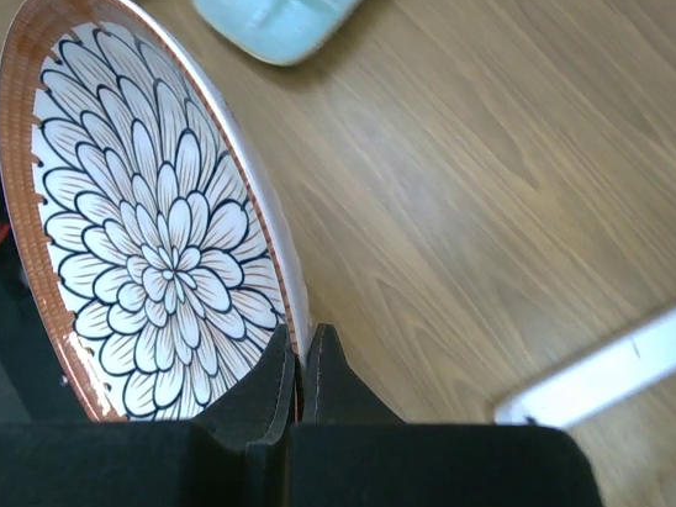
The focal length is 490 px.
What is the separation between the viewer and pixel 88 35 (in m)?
0.167

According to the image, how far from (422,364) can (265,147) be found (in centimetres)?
21.1

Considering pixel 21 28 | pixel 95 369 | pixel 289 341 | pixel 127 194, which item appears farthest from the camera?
pixel 95 369

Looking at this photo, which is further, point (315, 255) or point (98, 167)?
point (315, 255)

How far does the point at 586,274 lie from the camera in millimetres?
335

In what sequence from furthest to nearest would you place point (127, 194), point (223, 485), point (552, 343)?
point (552, 343), point (127, 194), point (223, 485)

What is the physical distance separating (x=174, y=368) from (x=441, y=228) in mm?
217

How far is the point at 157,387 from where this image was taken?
9.00 inches

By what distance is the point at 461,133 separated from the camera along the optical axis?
36.5cm

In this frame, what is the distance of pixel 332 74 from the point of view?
1.286ft

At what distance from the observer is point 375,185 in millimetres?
374

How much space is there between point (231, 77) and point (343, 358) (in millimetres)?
358

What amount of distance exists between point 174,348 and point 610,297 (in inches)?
11.14

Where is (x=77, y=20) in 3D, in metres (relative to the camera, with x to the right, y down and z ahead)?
(-0.088, -0.079, 0.163)

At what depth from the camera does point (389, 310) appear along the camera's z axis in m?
0.360

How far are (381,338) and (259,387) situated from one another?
0.273m

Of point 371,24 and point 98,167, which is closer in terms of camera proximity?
point 98,167

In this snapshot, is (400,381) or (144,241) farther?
(400,381)

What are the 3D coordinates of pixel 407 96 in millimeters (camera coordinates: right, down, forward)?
(53, -120, 377)

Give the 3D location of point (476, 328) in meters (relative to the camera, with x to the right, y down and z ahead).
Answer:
(0.099, 0.054, 0.346)

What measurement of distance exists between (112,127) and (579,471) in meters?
0.209

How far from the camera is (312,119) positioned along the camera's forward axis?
391mm

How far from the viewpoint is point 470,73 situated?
0.369 m
